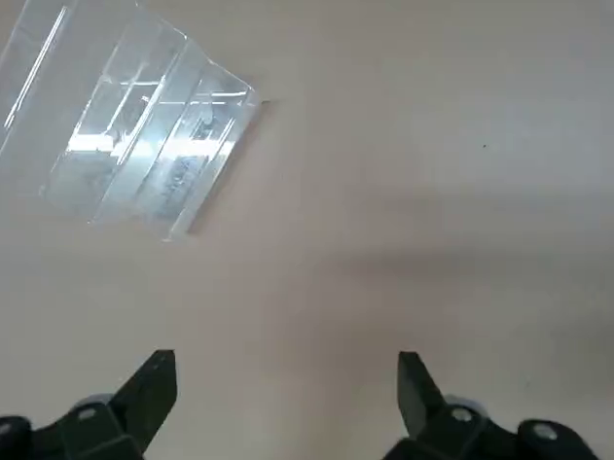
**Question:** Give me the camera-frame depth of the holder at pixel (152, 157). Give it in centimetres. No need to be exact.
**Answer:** Approximately 55 centimeters

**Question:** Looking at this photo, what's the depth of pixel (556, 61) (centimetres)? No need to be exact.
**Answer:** Approximately 54 centimeters

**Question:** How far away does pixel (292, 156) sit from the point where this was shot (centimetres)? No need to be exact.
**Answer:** Approximately 57 centimeters

